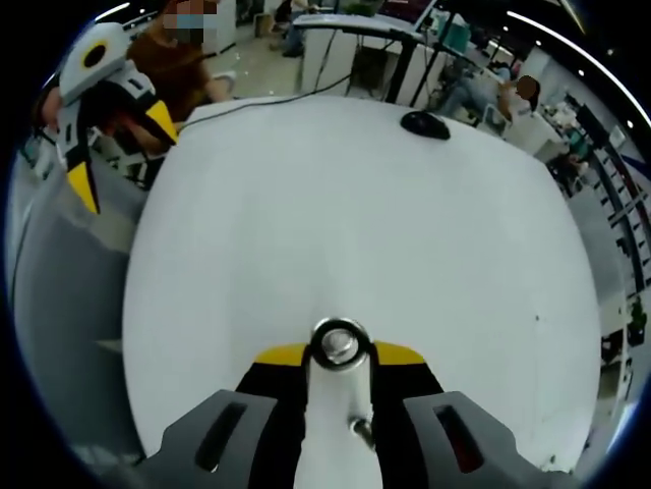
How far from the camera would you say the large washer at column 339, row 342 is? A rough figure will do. approx. 5 inches
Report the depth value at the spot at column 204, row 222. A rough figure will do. approx. 9 inches
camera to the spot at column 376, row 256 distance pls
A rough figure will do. approx. 9 inches
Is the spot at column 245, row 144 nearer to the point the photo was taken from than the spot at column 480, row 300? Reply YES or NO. NO
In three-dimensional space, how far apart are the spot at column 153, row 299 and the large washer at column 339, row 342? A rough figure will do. approx. 8 inches
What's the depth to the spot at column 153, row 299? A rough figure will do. approx. 7 inches
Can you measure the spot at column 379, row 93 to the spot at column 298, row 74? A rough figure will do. approx. 41 inches
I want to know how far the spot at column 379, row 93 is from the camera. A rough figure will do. approx. 70 inches
